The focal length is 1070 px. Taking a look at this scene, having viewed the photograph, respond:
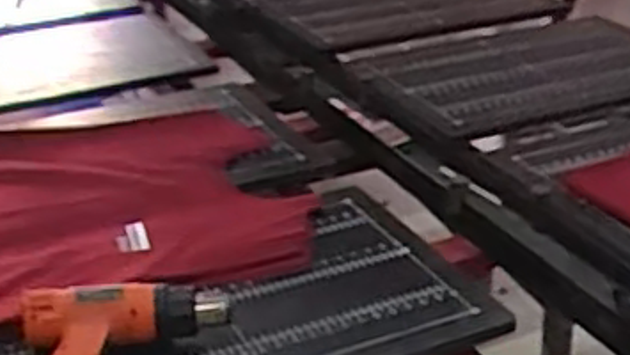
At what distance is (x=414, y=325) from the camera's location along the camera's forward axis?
1.144m

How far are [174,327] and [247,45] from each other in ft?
3.446

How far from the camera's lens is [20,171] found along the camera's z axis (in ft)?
4.950

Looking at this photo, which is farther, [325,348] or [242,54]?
[242,54]

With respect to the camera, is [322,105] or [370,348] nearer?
[370,348]

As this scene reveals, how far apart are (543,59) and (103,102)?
742mm

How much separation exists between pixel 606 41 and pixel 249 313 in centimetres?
96.5

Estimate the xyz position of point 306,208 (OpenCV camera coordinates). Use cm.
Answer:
(-1.1, 4.0, 136.1)

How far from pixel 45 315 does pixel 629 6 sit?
2.109m

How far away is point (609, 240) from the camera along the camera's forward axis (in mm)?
1310

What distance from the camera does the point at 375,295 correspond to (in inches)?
47.87

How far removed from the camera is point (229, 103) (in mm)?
1711

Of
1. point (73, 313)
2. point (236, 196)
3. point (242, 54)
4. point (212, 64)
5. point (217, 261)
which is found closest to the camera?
point (73, 313)

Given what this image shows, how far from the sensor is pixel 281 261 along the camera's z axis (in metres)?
1.262

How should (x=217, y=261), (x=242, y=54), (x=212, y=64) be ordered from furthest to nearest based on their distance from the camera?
(x=242, y=54)
(x=212, y=64)
(x=217, y=261)

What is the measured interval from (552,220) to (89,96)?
742mm

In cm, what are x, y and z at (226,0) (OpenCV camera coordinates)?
(-17.3, -34.4, 209.6)

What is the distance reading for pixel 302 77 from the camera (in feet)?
5.671

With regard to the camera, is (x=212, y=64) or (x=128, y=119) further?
(x=212, y=64)

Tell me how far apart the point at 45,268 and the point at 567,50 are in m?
0.999

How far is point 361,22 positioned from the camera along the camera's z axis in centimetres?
207.8

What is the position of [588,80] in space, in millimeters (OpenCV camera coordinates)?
(460, -163, 1788)

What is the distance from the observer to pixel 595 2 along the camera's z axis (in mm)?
2809
